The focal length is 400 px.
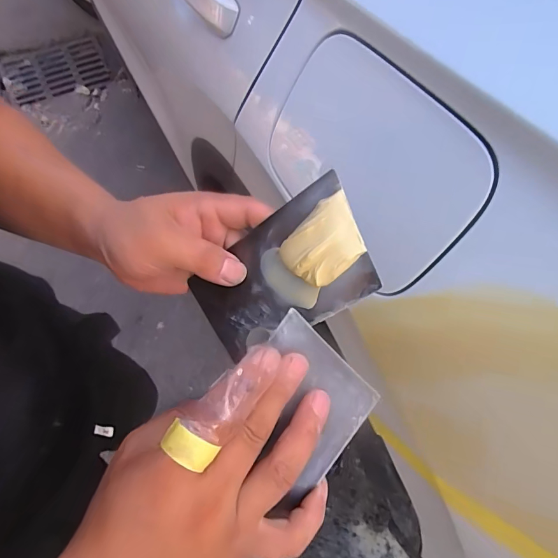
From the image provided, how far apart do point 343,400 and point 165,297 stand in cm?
127.3

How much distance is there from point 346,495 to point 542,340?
1.076m

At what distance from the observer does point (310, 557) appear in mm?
1075

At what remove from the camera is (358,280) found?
9.32 inches

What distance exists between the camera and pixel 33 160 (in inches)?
12.50

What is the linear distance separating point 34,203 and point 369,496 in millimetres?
1172

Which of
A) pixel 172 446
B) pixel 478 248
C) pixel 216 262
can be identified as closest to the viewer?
pixel 172 446

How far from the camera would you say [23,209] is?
307 mm

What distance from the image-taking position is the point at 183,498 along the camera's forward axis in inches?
7.37

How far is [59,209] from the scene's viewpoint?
0.962 ft

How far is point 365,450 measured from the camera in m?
0.548

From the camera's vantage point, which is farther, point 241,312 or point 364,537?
point 364,537

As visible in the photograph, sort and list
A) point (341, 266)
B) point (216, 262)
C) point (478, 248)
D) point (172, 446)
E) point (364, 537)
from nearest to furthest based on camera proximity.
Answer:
point (172, 446)
point (341, 266)
point (216, 262)
point (478, 248)
point (364, 537)

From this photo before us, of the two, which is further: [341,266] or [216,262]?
[216,262]

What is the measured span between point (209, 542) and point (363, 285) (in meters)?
0.156

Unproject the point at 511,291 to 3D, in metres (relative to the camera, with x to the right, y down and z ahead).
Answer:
(0.159, 0.008, 0.272)

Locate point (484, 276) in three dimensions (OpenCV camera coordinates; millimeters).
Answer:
(148, -2, 286)

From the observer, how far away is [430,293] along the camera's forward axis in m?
0.319

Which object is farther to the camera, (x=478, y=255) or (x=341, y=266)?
(x=478, y=255)

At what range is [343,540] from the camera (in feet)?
3.630

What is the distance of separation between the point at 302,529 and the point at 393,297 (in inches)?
7.81

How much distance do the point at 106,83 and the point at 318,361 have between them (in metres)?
2.683

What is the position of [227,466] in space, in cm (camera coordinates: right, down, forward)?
(-2.6, 9.3, 19.7)
